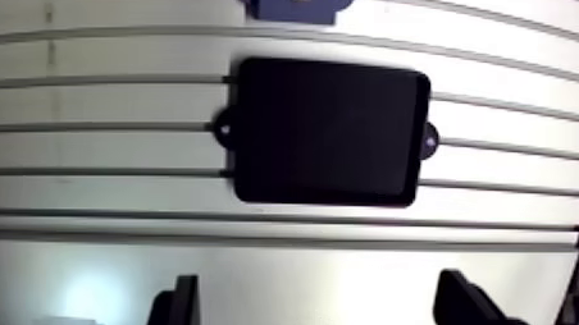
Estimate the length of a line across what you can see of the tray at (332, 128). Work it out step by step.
Actual size ≈ 15.0 cm
Edges: (321, 204), (326, 62)
Size in pixels = √((326 − 321)² + (204 − 62)²) = 142 px
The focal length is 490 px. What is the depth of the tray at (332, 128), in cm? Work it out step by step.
Distance = focal length × actual size ÷ size in pixels = 490 × 15.0 ÷ 142 = 51.8 cm
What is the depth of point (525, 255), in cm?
55.6
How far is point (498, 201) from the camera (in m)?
0.538
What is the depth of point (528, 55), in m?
0.464
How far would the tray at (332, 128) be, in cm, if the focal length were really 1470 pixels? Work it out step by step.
Distance = focal length × actual size ÷ size in pixels = 1470 × 15.0 ÷ 142 = 155.3 cm
